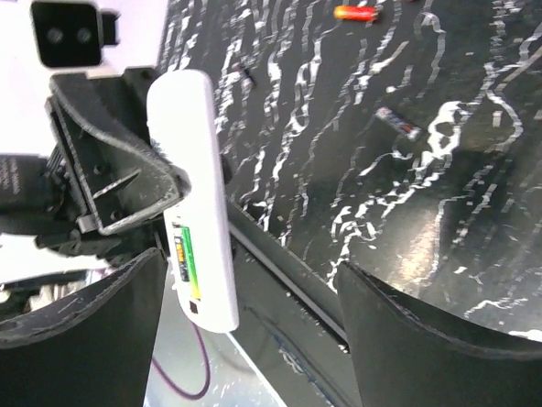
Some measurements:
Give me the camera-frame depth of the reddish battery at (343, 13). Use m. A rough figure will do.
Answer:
0.34 m
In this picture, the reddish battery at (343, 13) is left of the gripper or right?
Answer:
right
